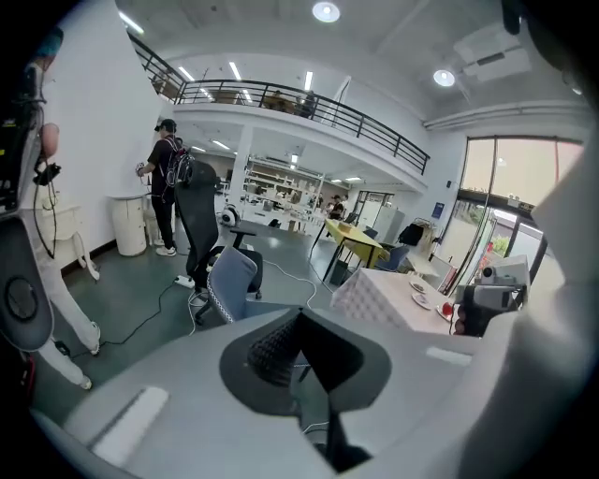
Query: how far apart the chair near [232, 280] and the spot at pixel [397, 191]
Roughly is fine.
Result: around 6.5m
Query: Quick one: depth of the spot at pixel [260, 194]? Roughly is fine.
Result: around 3.6m
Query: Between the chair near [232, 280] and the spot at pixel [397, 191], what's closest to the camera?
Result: the chair near [232, 280]
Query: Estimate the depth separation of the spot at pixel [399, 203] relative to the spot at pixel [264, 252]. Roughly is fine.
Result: around 2.3m
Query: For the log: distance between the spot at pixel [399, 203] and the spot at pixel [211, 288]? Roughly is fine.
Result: around 6.2m
